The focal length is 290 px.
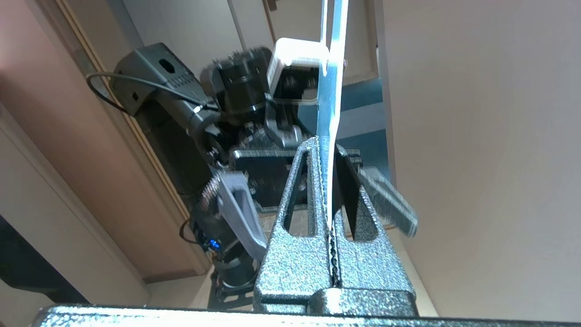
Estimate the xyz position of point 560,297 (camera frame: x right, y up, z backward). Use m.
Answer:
(0.368, -0.181, -0.396)

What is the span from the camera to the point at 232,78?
0.28 meters

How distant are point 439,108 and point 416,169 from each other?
0.928ft

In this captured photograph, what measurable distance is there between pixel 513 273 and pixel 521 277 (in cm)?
2.1

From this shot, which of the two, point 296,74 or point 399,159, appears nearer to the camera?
point 296,74

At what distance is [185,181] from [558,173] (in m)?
0.49

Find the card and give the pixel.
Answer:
[331,91]

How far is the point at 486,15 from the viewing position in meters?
0.40

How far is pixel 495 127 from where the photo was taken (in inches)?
17.45

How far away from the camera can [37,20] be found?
27.57 inches

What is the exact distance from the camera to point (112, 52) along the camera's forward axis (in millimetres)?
854

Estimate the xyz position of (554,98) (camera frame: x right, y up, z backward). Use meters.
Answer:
(0.297, 0.074, -0.325)

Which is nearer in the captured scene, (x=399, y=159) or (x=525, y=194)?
(x=525, y=194)

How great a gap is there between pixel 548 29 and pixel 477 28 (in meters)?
0.13

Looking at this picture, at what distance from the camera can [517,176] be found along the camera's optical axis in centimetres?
42.1

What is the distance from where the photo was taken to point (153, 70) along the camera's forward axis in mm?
382

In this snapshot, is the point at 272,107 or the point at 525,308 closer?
the point at 272,107

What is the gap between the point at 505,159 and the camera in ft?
1.43
